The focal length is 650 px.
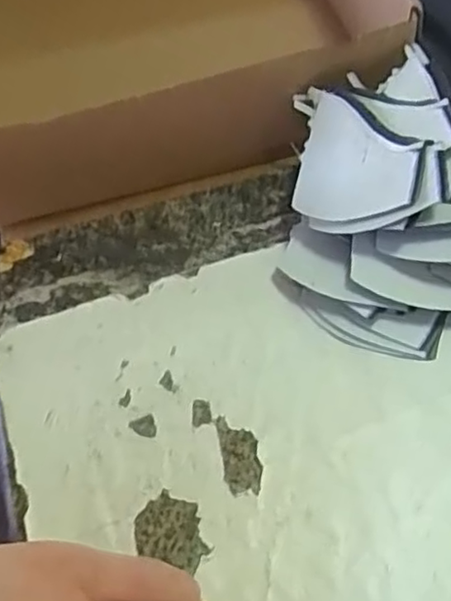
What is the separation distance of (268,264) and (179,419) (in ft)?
0.318

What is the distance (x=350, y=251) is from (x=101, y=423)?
147 millimetres

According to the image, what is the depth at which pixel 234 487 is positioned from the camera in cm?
28.7

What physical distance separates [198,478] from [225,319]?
0.086m

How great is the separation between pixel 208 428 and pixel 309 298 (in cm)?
8.4

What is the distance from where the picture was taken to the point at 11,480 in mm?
305

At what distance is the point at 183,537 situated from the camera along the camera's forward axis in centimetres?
27.8

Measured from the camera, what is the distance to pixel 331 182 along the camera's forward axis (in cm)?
32.7

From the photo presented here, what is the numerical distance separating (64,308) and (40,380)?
4.3 cm

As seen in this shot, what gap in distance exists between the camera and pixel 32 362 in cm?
34.0

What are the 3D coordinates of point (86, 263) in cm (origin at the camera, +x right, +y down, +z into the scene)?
(-7.2, -1.8, 37.3)

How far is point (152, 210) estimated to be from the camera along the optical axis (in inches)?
15.28

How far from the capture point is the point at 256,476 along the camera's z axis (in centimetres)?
28.8

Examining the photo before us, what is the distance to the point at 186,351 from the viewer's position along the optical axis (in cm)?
33.0

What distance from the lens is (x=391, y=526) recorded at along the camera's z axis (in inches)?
10.47

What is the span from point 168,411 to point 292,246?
10.9 cm

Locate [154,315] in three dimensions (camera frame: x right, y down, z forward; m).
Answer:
(-0.035, 0.010, 0.348)

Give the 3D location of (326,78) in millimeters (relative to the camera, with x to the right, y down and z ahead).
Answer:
(58, -122, 367)
